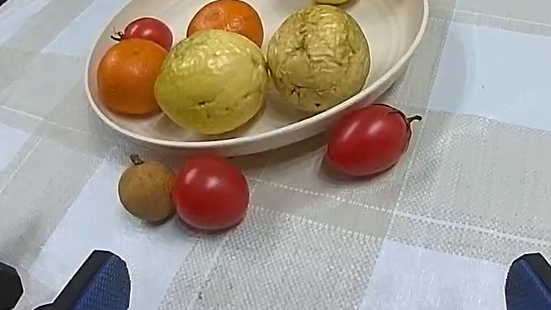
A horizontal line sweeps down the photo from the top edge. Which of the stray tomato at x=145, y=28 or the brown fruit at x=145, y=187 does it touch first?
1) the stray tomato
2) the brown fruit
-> 1)
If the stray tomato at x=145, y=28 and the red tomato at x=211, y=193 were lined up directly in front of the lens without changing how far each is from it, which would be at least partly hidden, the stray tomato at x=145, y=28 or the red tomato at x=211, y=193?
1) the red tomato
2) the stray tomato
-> 2)
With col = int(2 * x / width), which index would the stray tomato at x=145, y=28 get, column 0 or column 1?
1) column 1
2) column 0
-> 2)
